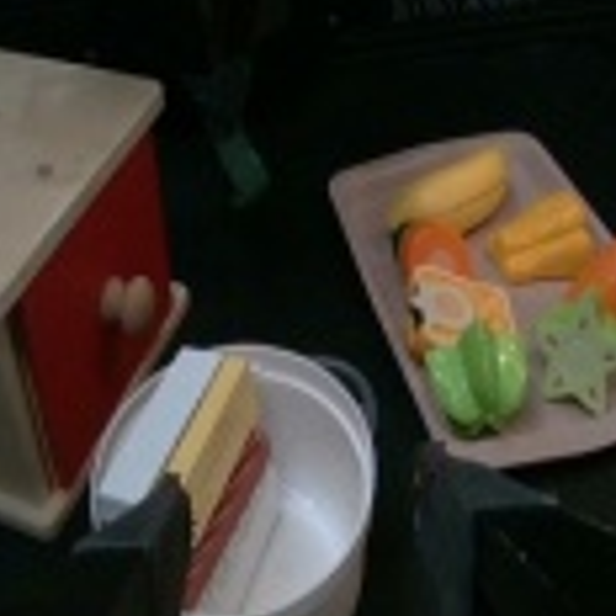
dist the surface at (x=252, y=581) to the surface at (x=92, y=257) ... 137mm
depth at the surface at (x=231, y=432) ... 363mm
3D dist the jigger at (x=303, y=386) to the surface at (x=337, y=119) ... not visible
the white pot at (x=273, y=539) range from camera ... 389mm
